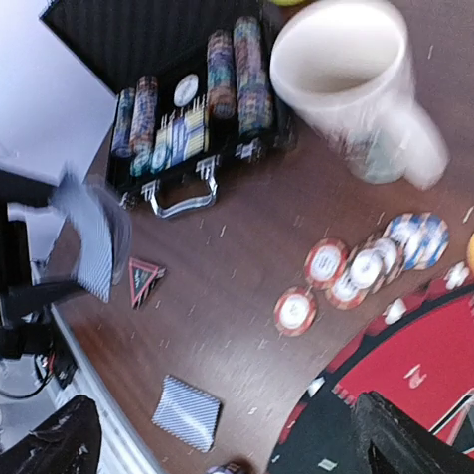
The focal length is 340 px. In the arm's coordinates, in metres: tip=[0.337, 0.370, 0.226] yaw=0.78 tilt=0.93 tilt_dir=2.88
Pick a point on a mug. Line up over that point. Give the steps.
Mug: at (340, 57)
Going straight down, the gripper lands at: (365, 368)
Error right in the picture ≈ 0.045 m (measured in the arm's xy plane; from this camera angle, the point appears left of the landing spot)
Error up in the picture ≈ 0.226 m
Picture right, in the arm's axes = (cos(yaw), sin(yaw)) = (cos(0.78), sin(0.78)) = (0.711, 0.703)
Picture up, in the arm's axes = (-sin(yaw), cos(yaw)) = (-0.703, 0.711)
Move = error right × picture right + error up × picture up = 0.045 × (0.711, 0.703) + 0.226 × (-0.703, 0.711) = (-0.127, 0.192) m
Goal = tip + move = (0.337, 0.370) + (-0.127, 0.192) = (0.210, 0.562) m
Distance to move = √((-0.127)² + 0.192²) = 0.230 m
Lined up already (within 0.02 m)? 0.230 ≥ 0.02, so no
